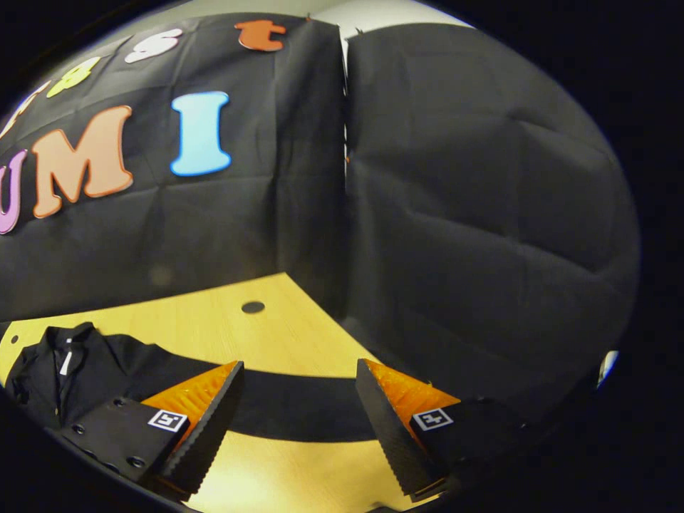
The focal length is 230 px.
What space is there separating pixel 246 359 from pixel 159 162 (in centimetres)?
58.0

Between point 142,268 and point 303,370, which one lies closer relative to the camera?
point 303,370

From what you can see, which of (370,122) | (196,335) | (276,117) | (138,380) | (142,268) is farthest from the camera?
(370,122)

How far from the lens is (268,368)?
0.31 m

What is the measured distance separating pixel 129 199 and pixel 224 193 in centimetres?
26.8

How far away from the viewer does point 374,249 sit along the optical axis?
83.8cm

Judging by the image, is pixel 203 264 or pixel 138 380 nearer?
pixel 138 380

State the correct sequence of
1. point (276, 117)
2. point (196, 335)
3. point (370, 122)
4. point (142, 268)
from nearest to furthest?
1. point (196, 335)
2. point (142, 268)
3. point (276, 117)
4. point (370, 122)

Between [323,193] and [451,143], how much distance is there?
469mm

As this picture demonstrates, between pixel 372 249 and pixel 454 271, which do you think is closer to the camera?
pixel 454 271

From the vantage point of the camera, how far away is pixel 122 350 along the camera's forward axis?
0.23 m

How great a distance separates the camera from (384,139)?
70.8 centimetres

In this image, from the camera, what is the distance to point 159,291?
0.50 meters

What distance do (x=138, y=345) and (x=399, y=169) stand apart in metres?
0.85

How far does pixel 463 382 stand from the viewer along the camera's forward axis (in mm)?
581

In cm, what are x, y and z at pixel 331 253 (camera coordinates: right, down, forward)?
(-3.7, -1.5, 87.0)

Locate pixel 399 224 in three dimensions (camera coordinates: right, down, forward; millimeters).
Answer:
(188, -121, 744)

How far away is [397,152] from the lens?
2.267 ft

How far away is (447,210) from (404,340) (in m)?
0.51

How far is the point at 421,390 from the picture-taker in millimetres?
95

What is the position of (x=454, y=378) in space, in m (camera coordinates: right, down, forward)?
(0.397, 0.430, 0.611)

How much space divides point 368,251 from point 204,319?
2.019 ft

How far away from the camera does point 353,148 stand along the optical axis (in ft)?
2.69
